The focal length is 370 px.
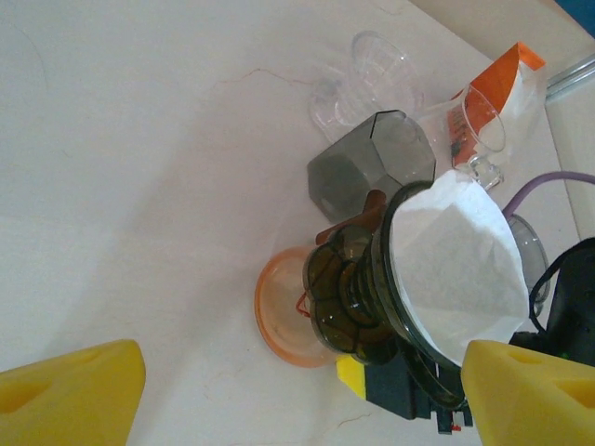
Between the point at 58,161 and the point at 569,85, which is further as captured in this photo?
the point at 569,85

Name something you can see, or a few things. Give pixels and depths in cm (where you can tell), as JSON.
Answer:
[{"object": "white coffee filter", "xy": [456, 269], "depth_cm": 18.4}, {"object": "dark smoked dripper", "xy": [358, 297], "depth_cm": 22.6}, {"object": "orange glass", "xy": [280, 311]}]

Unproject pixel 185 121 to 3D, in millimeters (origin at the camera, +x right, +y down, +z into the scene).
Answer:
(-100, -90, 324)

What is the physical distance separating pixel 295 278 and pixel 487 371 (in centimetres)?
25.3

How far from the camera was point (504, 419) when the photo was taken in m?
0.076

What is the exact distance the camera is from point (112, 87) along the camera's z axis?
0.298 meters

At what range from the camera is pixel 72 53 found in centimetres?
28.9

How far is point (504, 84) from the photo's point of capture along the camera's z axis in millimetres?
485

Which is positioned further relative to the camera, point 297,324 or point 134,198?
point 297,324

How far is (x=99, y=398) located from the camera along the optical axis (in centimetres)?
7.5

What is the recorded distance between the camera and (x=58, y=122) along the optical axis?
0.880ft

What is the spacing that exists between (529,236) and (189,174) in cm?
40.0

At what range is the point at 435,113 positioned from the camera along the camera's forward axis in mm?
550

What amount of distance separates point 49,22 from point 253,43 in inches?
7.38

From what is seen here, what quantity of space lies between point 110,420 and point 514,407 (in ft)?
0.280

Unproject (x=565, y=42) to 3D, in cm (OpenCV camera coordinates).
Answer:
(54.2, -36.5, 73.2)

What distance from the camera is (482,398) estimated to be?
85 millimetres

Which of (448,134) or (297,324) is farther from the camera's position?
(448,134)
